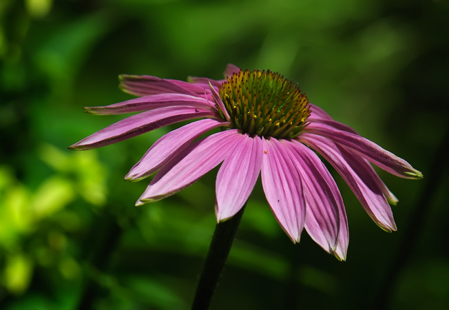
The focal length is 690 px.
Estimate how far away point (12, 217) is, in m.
0.27
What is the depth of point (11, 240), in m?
0.27
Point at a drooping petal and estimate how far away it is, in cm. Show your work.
Location: (140, 125)
Opposite edges: (69, 147), (215, 113)
Size in pixels = √((215 - 69)² + (147 - 113)²) = 150 px
True size ≈ 4.0 cm
Depth = focal length × true size / size in pixels = 690 × 4.0 / 150 = 18.4 cm
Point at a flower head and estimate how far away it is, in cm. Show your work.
Location: (254, 150)
Opposite edges: (86, 109), (394, 197)
Size in pixels = √((394 - 86)² + (197 - 109)²) = 320 px
True size ≈ 8.8 cm
Depth = focal length × true size / size in pixels = 690 × 8.8 / 320 = 19.0 cm
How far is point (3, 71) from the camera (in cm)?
30.2
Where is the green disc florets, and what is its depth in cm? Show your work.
Location: (264, 104)
Opposite edges: (219, 86), (306, 119)
Size in pixels = √((306 - 219)² + (119 - 86)²) = 93 px
True size ≈ 2.8 cm
Depth = focal length × true size / size in pixels = 690 × 2.8 / 93 = 20.8 cm
